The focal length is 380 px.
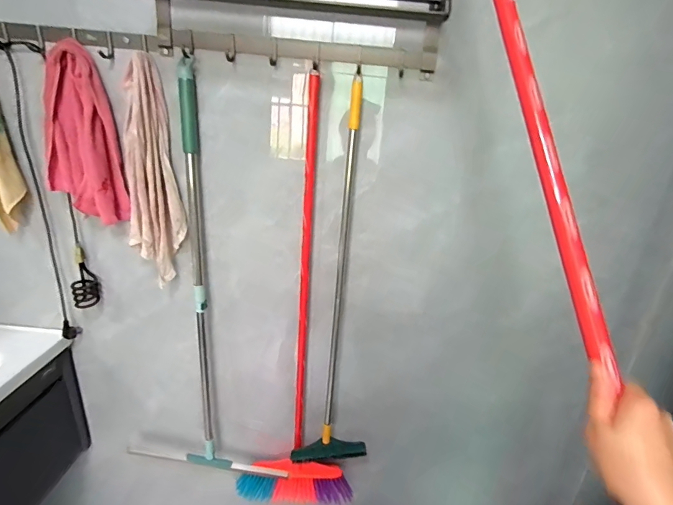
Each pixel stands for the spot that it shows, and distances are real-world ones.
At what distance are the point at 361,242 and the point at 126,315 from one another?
27.34 inches

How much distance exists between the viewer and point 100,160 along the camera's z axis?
0.891m

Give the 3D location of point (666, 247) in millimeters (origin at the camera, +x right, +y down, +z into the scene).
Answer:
(753, -10, 845)

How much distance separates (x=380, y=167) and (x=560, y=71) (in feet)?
1.392

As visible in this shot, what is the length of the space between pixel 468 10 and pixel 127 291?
106.7 cm

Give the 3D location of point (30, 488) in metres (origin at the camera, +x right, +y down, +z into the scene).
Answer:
(-0.779, 0.601, 0.998)

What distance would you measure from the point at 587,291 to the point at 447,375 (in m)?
0.939

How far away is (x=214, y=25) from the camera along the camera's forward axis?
2.666 feet

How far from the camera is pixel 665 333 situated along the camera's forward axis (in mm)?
867

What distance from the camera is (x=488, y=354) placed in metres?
1.148

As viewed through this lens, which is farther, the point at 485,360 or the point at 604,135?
the point at 485,360

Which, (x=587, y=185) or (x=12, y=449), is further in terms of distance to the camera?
(x=12, y=449)

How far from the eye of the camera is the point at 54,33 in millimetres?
853

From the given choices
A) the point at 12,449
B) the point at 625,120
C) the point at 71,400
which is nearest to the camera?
the point at 625,120

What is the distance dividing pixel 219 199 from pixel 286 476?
0.847 m

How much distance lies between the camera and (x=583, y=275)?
363mm

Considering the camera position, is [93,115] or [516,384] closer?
[93,115]

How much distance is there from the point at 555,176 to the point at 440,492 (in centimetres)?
124.5

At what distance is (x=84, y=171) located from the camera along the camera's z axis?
2.926ft

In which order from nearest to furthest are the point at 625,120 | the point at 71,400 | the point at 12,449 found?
the point at 625,120
the point at 12,449
the point at 71,400

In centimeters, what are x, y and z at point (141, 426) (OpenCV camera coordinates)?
(-61.2, 54.8, 122.0)

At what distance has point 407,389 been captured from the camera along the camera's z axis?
1249mm

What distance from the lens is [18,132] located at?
34.67 inches
